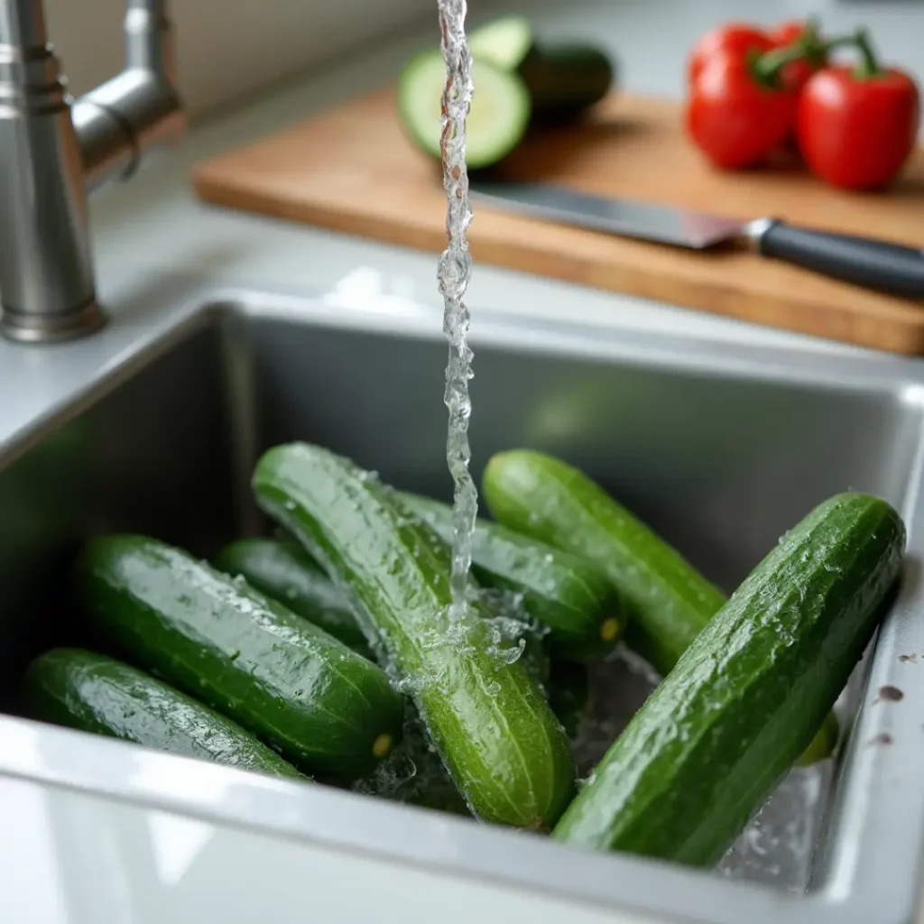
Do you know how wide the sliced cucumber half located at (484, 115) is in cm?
6.4cm.

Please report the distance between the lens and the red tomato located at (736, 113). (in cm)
91.4cm.

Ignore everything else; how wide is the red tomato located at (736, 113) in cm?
5.4cm.

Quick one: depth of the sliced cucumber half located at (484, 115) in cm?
90.8cm.

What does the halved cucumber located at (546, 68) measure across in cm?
4.0cm.

